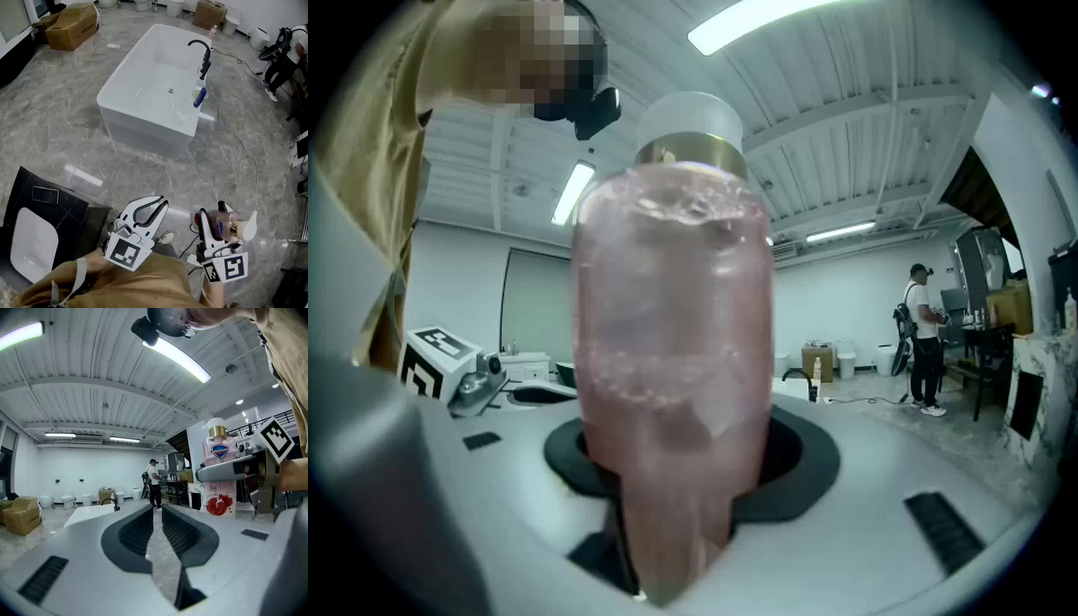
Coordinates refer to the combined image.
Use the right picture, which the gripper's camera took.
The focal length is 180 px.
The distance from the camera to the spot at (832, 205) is 2.15 meters.
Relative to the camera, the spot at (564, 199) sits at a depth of 1.52 meters.
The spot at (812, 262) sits 3.61 meters from the camera.
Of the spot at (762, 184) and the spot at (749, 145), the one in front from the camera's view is the spot at (749, 145).
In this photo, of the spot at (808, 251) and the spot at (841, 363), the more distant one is the spot at (808, 251).
